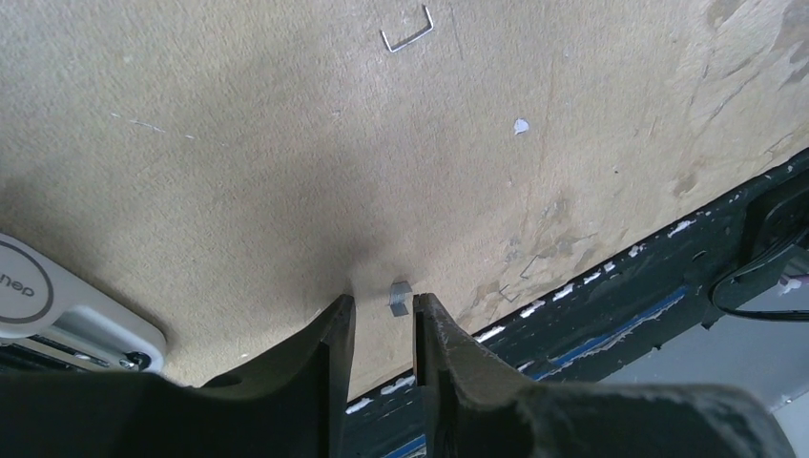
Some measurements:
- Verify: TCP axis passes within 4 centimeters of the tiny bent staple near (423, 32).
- No.
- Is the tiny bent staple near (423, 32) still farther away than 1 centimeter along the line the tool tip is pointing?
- Yes.
